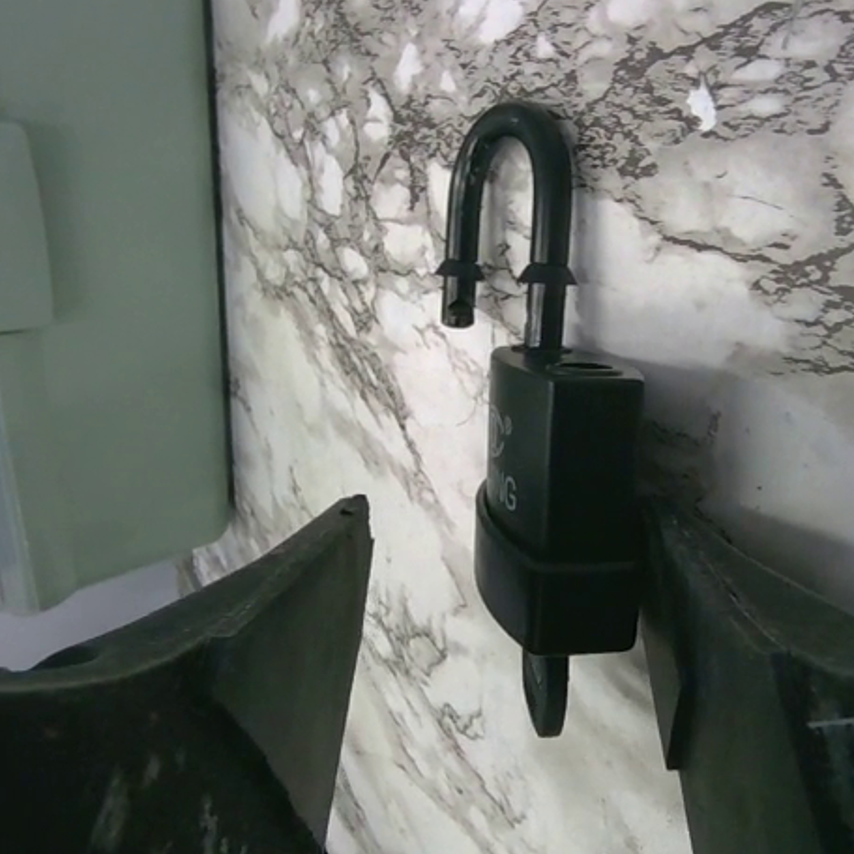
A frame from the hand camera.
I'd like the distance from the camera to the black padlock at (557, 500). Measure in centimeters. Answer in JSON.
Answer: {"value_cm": 13.2}
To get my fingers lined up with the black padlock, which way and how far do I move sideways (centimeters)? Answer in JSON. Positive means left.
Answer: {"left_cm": -1.0}
